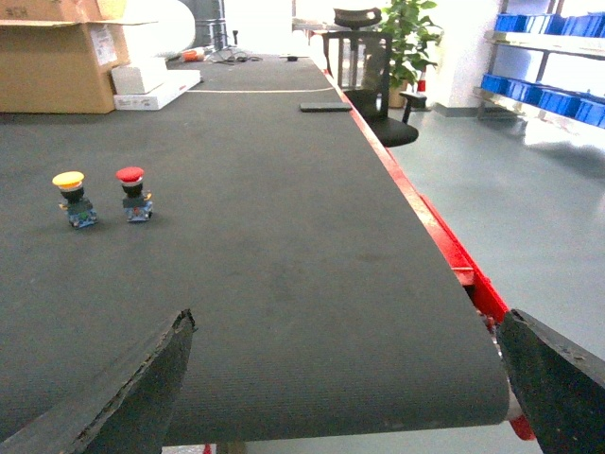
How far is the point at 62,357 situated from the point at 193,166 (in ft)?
1.674

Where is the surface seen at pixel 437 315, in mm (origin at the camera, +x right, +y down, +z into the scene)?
(141, 88, 420)

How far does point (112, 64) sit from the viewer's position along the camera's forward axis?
1.180m

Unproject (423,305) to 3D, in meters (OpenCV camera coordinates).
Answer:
(0.129, 0.080, 0.432)

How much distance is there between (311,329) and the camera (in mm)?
399

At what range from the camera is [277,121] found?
111.0 centimetres

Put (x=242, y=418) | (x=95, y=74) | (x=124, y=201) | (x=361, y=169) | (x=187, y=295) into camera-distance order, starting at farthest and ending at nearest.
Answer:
(x=95, y=74) → (x=361, y=169) → (x=124, y=201) → (x=187, y=295) → (x=242, y=418)

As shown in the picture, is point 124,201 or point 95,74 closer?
point 124,201

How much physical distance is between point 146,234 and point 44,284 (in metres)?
0.143

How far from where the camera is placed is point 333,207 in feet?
2.116

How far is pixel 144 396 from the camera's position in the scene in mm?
76

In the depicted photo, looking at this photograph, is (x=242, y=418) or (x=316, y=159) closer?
(x=242, y=418)

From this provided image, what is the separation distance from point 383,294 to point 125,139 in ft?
2.666

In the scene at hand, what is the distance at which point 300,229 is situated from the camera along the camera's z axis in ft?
1.900

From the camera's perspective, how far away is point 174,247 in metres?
0.529

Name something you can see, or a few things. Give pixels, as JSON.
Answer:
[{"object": "black chair", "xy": [373, 85]}]

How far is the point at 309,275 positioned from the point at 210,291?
0.121 m

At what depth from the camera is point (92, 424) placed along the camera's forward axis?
6.3 cm
